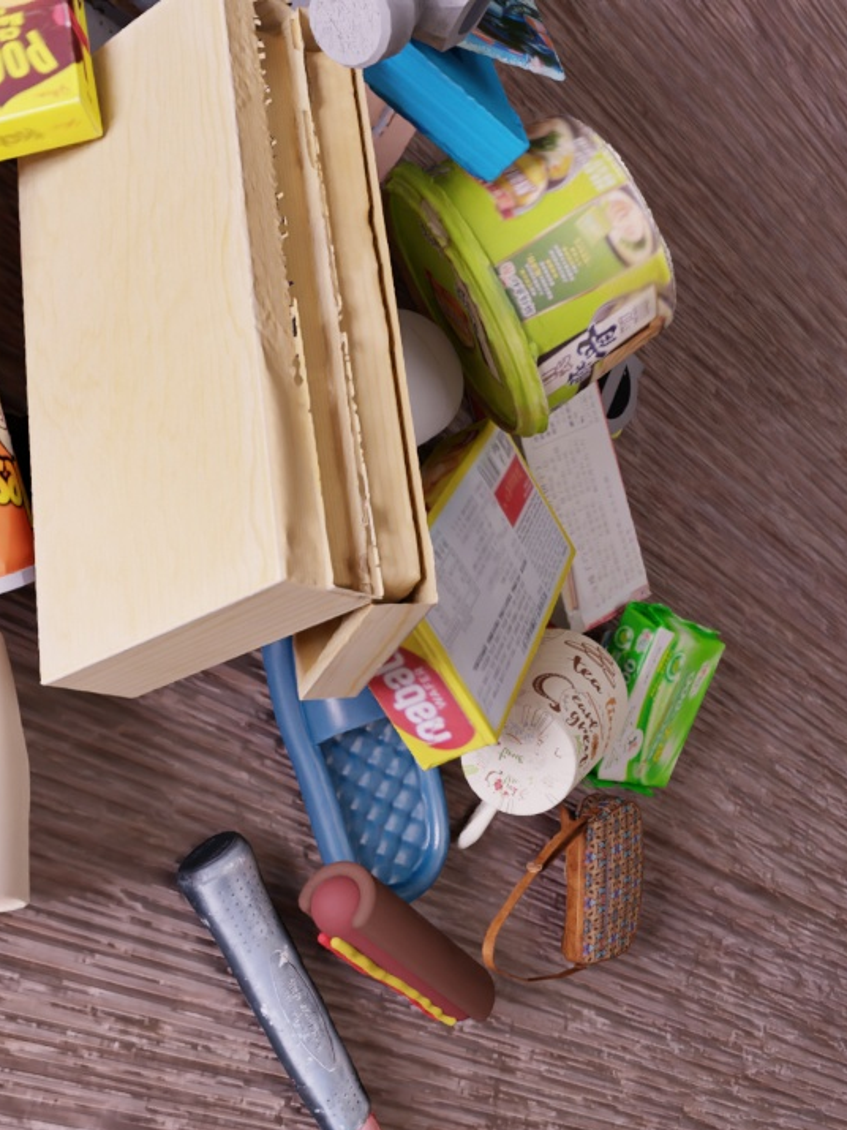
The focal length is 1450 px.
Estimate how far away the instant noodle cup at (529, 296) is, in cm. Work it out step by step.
Edge pixels: (397, 168), (546, 429)
Real size across the view ≈ 14.7 cm
Size in pixels = sqrt((546 - 397)^2 + (429 - 168)^2) = 301 px
Depth = focal length * real size / size in pixels = 1450 * 14.7 / 301 = 70.8 cm
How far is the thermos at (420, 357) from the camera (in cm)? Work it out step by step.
Edge pixels: (25, 479), (456, 363)
Real size across the view ≈ 20.4 cm
Size in pixels = sqrt((456 - 25)^2 + (479 - 363)^2) = 446 px
Depth = focal length * real size / size in pixels = 1450 * 20.4 / 446 = 66.3 cm
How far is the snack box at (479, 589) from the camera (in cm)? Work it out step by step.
Edge pixels: (510, 436), (424, 769)
Real size across the view ≈ 16.9 cm
Size in pixels = sqrt((510 - 424)^2 + (769 - 436)^2) = 344 px
Depth = focal length * real size / size in pixels = 1450 * 16.9 / 344 = 71.2 cm
